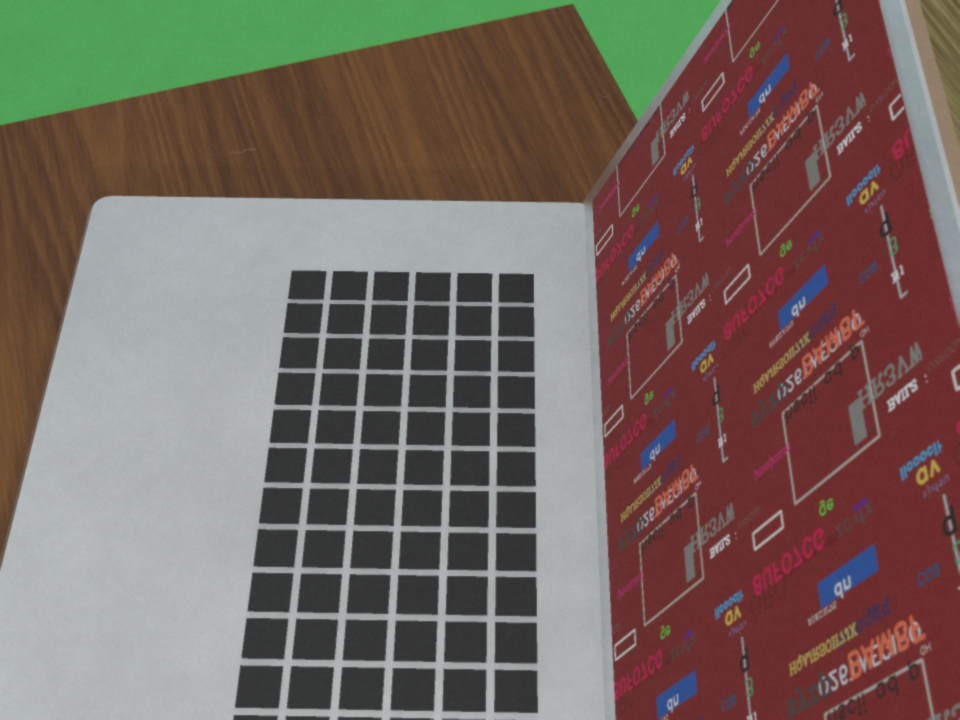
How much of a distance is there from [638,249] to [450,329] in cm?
9.2

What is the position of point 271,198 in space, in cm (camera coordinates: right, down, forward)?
(-10.0, -7.7, 62.0)

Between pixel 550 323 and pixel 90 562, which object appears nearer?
pixel 90 562

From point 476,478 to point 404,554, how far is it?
0.146 ft

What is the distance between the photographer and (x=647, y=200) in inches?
21.45

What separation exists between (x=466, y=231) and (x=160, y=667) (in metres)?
0.24

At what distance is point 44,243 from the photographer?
0.62m

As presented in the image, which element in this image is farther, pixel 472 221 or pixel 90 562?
pixel 472 221

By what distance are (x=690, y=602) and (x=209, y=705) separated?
0.18m

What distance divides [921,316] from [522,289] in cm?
25.9

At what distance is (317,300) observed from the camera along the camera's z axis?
58.4 centimetres

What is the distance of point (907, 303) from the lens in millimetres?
355

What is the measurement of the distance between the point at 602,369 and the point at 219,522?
0.17 meters

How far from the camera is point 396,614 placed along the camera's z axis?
1.627ft

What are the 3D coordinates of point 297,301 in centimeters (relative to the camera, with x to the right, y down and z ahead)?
(-8.2, -2.6, 58.4)

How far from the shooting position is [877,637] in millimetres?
334

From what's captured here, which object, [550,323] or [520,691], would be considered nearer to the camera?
[520,691]

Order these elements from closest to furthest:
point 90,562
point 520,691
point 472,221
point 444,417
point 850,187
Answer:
point 850,187 < point 520,691 < point 90,562 < point 444,417 < point 472,221

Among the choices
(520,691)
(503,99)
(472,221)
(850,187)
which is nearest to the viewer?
(850,187)

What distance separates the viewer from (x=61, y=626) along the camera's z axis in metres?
0.49

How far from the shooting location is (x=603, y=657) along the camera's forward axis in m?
0.48

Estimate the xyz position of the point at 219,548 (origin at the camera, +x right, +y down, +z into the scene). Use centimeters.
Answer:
(-10.3, 7.5, 51.2)

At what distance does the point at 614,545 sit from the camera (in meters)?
0.50
